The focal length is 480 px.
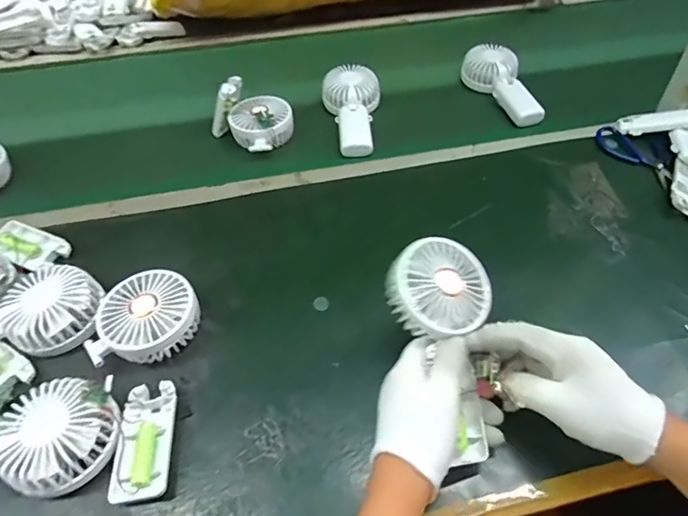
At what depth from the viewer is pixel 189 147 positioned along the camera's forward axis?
70.6 cm

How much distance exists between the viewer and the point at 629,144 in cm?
61.0

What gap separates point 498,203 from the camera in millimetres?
557

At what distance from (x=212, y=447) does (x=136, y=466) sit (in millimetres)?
60

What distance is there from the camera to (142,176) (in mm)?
714

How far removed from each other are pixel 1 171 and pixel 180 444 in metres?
0.469

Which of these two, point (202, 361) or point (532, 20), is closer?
point (202, 361)

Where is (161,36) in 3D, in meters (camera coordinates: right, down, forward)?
(-0.334, -0.410, 0.881)

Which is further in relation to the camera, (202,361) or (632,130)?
(632,130)

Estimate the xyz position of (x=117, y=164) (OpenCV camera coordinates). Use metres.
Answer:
(-0.327, -0.137, 0.707)

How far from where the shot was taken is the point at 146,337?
0.447 meters

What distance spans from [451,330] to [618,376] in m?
0.129

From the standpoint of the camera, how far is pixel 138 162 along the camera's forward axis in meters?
0.711

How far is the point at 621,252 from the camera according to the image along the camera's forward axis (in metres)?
0.514

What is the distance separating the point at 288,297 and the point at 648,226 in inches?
16.74

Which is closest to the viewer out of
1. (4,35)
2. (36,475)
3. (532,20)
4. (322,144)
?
(36,475)

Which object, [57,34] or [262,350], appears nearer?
[262,350]

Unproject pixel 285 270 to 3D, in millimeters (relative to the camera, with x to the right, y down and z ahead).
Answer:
(-64, 13, 536)

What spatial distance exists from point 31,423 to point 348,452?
25.7 cm

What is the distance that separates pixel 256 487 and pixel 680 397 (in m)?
0.386

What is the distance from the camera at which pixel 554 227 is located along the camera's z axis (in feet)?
1.761

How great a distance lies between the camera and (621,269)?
19.77 inches

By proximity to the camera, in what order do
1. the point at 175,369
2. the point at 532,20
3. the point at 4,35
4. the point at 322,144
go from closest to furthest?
the point at 175,369 < the point at 322,144 < the point at 4,35 < the point at 532,20
